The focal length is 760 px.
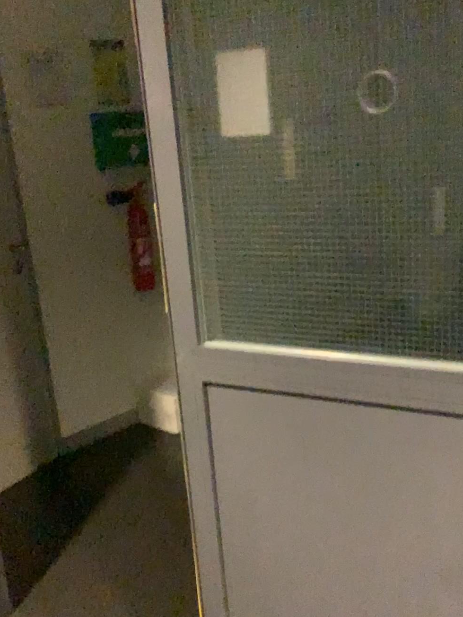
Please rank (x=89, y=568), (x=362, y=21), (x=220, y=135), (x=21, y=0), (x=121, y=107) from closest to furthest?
(x=362, y=21), (x=220, y=135), (x=89, y=568), (x=21, y=0), (x=121, y=107)

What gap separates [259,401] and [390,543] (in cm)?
38

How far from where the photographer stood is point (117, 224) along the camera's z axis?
3785 mm

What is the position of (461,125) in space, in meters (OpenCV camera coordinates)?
(0.37, -0.30, 1.22)

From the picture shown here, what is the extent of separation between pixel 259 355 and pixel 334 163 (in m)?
0.40

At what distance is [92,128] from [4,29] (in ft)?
1.93

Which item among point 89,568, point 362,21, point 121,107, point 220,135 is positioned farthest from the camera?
point 121,107

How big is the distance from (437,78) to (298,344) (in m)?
0.55

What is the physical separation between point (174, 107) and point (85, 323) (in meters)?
2.35

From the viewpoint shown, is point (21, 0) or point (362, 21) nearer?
point (362, 21)

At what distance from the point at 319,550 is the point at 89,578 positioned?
134cm

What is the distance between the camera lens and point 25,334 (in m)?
3.42

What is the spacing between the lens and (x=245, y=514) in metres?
1.63

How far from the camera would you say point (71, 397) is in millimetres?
3652

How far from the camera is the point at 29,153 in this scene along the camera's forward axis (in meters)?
3.33

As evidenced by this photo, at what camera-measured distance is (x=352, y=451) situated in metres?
1.46

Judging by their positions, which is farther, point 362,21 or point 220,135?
point 220,135

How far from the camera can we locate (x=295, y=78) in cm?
135

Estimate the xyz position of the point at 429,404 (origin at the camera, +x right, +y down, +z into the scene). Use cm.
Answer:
(36, 17, 134)

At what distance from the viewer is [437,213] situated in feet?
4.19

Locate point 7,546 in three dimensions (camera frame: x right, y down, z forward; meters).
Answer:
(-0.73, 0.78, 2.47)

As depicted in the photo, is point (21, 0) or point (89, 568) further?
point (21, 0)

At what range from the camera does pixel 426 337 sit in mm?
1346
